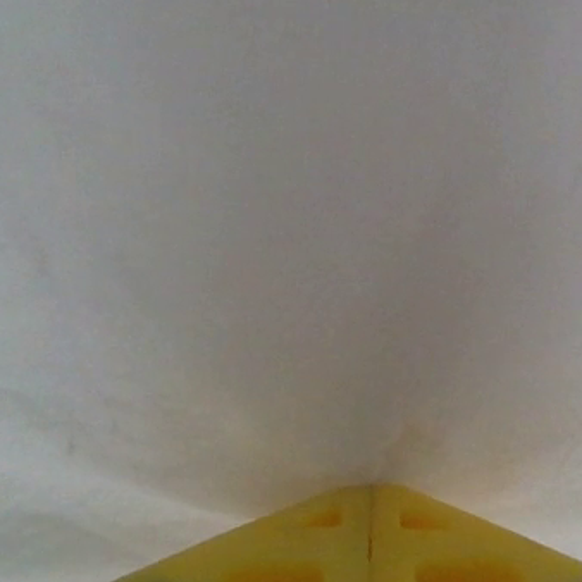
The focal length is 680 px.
Determine the lateral and vertical displacement of the end effector required to align it with the white paper sheet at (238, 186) in the tool frame. Round it. Reply in plain English.
Slide 1 centimetre left and 5 centimetres up.
